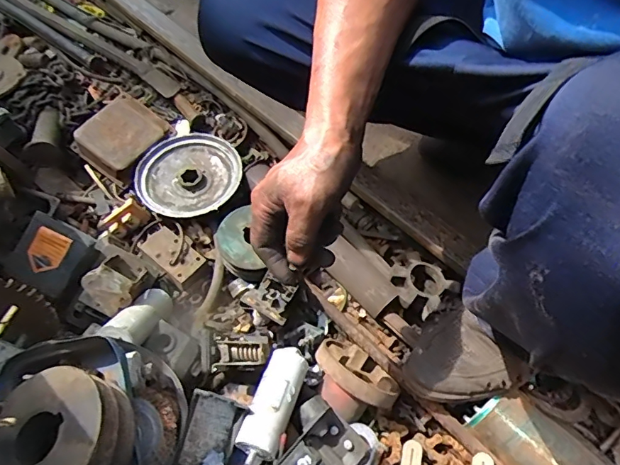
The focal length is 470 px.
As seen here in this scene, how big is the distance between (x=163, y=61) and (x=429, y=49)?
606 mm

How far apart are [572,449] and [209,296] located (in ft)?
1.502

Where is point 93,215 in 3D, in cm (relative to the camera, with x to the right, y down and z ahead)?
(-33.2, -2.7, 72.0)

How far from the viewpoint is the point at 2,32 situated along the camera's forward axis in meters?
1.065

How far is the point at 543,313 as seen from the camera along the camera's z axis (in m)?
0.171

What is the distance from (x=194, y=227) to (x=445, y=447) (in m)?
0.435

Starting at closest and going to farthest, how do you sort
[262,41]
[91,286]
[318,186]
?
[318,186]
[262,41]
[91,286]

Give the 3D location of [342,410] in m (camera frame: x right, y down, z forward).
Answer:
(0.037, 0.201, 0.531)

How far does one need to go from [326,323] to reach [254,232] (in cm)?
26.9

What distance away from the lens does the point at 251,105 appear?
2.412 ft

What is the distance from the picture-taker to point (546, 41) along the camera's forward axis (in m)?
0.295

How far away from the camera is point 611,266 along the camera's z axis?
0.465 feet

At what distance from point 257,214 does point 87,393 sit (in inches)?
7.45

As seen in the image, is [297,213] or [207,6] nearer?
[297,213]

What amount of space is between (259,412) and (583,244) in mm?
408

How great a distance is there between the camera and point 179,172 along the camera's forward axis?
0.723 metres

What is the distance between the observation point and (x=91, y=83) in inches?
33.76

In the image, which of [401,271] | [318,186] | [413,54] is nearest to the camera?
[318,186]

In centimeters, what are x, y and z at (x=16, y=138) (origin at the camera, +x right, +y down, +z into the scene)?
(-48.2, -15.4, 77.0)

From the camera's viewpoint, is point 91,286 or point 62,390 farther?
point 91,286

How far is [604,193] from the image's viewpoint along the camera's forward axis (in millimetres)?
142

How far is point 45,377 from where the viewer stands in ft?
1.256
